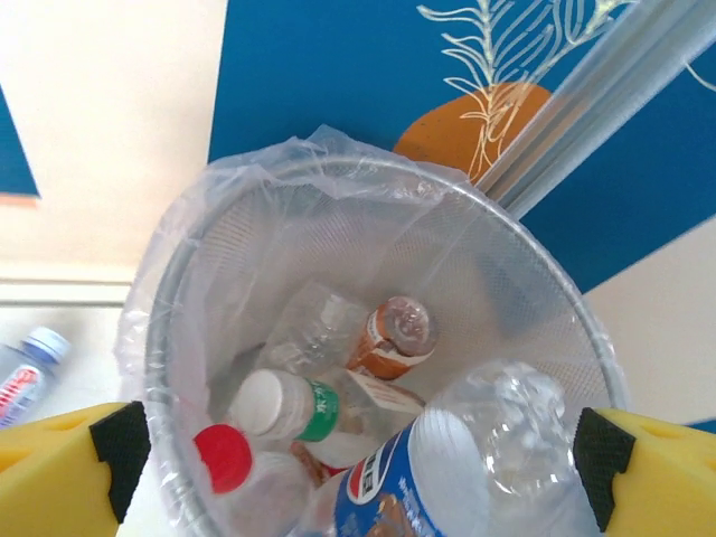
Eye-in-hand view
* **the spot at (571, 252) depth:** 37cm
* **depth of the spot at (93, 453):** 8cm
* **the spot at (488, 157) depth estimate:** 40cm
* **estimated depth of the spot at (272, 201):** 25cm
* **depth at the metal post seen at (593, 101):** 33cm
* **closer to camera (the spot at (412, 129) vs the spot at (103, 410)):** the spot at (103, 410)
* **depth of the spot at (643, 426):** 8cm
